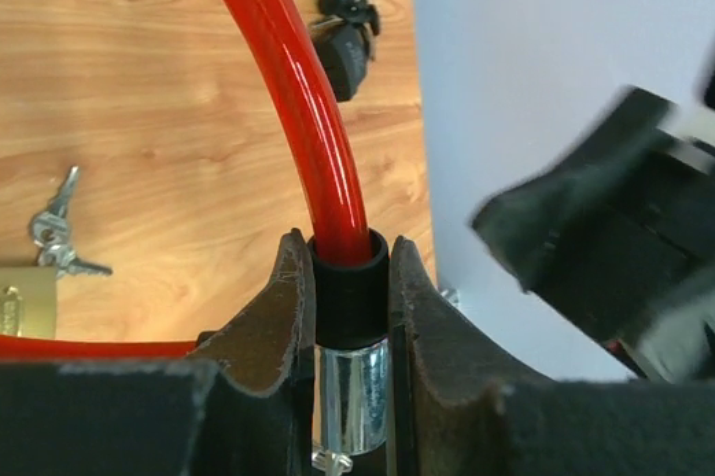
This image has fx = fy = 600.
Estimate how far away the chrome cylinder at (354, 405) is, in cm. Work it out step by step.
Real size ≈ 2.2 cm
Opposite edges: (354, 350), (354, 456)
Apparent size = 456 − 350 = 106 px
Depth = focal length × real size / apparent size = 600 × 2.2 / 106 = 12.5 cm
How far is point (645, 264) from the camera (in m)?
0.237
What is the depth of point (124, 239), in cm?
33.9
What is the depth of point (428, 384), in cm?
6.3
